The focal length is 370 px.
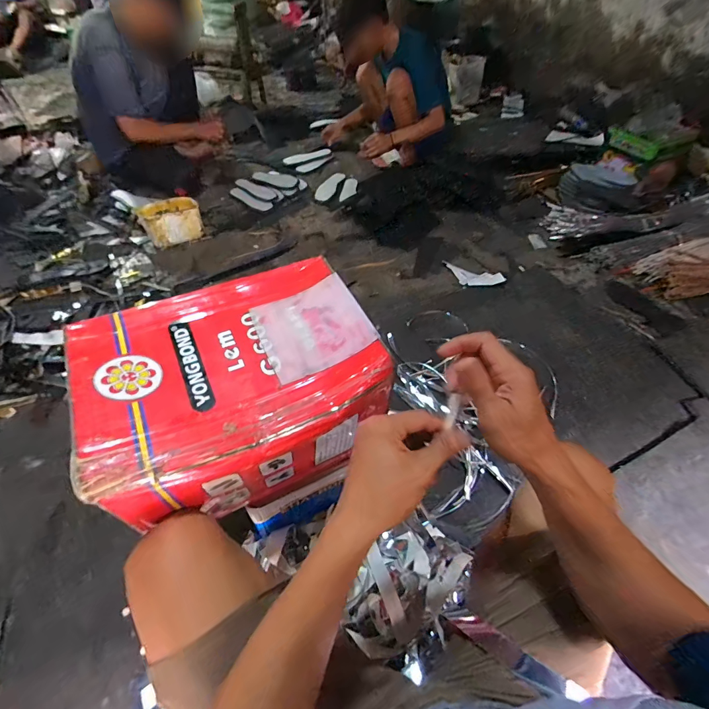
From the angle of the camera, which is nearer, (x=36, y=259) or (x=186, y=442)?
(x=186, y=442)

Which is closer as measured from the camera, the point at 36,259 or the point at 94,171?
the point at 36,259

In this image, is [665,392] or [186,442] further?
[665,392]

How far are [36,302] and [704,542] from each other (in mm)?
1788

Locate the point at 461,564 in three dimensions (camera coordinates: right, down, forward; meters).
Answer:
(0.198, 0.389, 0.678)

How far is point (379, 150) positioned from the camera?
165.1cm

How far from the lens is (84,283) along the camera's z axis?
1.181 m

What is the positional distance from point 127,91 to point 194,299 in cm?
150.7

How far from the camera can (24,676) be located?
58.3 cm

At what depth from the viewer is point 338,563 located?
296 millimetres

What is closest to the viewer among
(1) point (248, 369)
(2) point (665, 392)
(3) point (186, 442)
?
(3) point (186, 442)

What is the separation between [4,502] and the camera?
2.485ft

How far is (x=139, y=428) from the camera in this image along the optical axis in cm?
38.1

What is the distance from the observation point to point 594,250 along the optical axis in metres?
1.269

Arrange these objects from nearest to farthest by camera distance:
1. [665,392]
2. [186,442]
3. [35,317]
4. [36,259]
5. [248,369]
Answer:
[186,442] < [248,369] < [665,392] < [35,317] < [36,259]

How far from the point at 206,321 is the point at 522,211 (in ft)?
4.349

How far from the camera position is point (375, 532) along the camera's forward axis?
0.980ft

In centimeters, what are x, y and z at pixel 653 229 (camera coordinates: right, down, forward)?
(113.0, -47.2, 138.4)

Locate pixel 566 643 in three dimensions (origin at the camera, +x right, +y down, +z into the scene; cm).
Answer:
(24.3, 33.1, 41.9)

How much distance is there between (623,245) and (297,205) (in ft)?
4.109

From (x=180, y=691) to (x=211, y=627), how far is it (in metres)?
0.052

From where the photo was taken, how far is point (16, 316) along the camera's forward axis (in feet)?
3.564

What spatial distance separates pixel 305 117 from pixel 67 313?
5.916 ft
